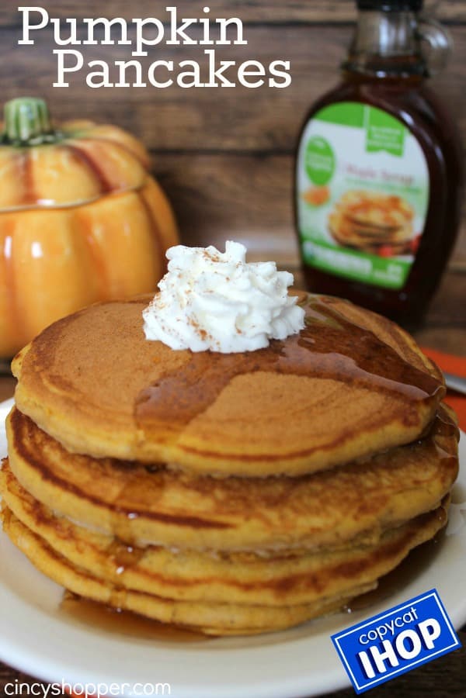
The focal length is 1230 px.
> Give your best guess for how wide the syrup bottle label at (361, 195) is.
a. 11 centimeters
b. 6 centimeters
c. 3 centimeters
b
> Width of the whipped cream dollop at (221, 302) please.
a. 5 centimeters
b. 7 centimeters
a
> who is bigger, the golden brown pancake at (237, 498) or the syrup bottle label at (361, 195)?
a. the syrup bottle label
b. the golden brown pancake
b
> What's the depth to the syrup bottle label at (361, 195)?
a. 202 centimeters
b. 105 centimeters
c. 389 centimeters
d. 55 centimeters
d
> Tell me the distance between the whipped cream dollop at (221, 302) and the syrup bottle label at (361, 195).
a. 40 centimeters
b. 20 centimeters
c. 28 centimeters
b
